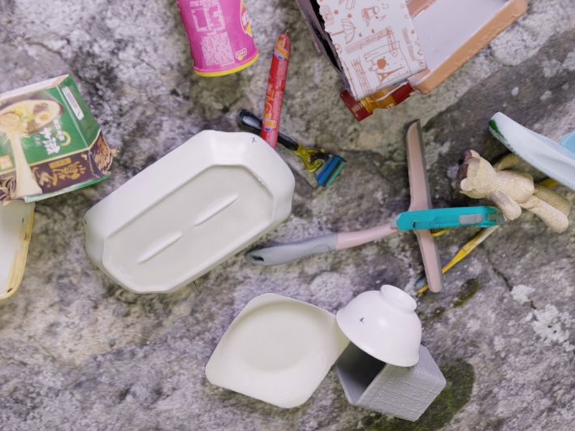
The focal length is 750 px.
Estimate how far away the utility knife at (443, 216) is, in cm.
93.0
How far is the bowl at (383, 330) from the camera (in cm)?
95.1
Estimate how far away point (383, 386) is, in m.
0.966
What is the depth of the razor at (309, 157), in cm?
87.4
